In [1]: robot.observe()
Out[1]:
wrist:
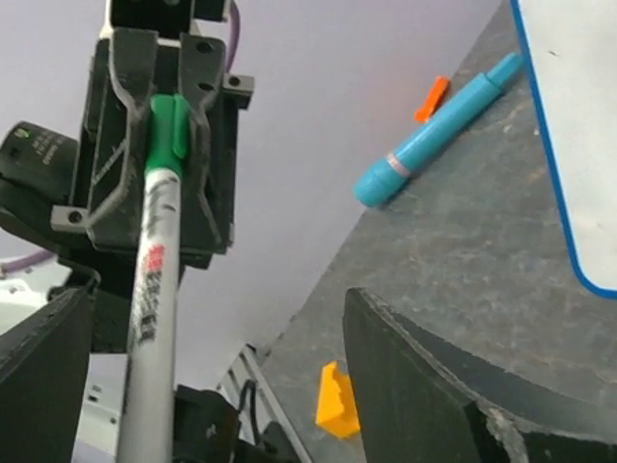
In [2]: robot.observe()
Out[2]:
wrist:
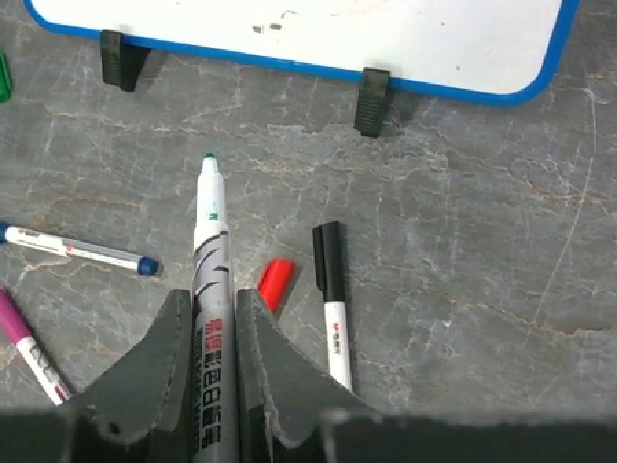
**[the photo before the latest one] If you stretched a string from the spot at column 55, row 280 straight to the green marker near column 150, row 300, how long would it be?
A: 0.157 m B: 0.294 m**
B

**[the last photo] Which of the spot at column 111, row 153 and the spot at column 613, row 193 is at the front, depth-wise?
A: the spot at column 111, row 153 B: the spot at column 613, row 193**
B

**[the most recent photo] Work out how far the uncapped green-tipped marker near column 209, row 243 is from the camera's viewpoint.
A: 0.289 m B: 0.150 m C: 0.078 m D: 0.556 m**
B

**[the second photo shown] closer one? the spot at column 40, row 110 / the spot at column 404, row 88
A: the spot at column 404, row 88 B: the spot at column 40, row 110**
A

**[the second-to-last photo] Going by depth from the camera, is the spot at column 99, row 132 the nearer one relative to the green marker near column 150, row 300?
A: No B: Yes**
A

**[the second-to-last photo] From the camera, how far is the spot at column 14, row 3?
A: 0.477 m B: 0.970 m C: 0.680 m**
C

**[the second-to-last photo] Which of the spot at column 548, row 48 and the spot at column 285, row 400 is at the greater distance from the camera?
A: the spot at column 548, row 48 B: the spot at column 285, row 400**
B

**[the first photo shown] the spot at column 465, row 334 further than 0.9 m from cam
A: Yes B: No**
B

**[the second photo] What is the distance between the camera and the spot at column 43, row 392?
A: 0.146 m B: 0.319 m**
B

